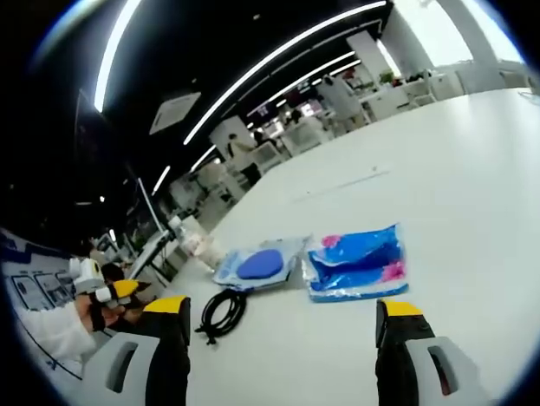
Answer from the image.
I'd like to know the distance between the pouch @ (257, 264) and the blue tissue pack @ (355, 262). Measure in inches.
7.6
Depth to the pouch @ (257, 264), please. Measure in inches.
13.3
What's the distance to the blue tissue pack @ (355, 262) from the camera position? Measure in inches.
7.9
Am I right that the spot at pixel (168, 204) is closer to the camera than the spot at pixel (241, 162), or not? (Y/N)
N.
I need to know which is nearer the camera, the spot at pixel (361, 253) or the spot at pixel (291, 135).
spot at pixel (361, 253)
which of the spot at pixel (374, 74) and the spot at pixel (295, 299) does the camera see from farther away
spot at pixel (374, 74)
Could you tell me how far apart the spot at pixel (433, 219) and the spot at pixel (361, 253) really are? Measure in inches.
4.8
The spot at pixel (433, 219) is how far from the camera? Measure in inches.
7.0
